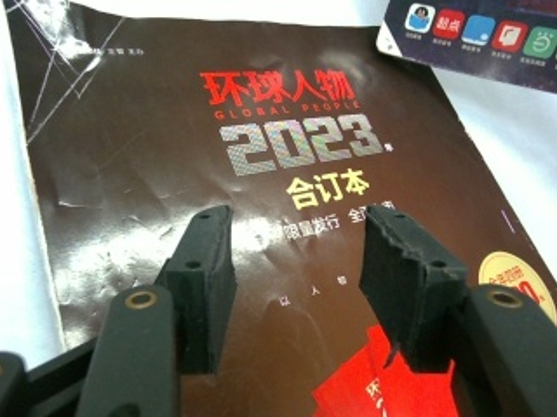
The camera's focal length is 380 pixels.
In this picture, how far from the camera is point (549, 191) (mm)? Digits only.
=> 232
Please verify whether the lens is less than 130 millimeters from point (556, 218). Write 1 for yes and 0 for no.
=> 0
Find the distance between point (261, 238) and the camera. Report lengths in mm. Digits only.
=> 139
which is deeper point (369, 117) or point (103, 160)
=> point (369, 117)
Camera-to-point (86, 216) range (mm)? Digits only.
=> 117
